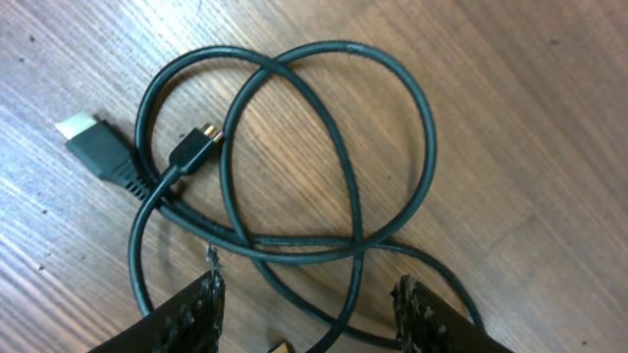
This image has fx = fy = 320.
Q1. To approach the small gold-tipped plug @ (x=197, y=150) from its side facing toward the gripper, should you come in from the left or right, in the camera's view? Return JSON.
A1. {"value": "right"}

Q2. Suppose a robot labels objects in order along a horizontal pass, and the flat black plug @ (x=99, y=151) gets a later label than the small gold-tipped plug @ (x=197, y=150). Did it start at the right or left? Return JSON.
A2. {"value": "right"}

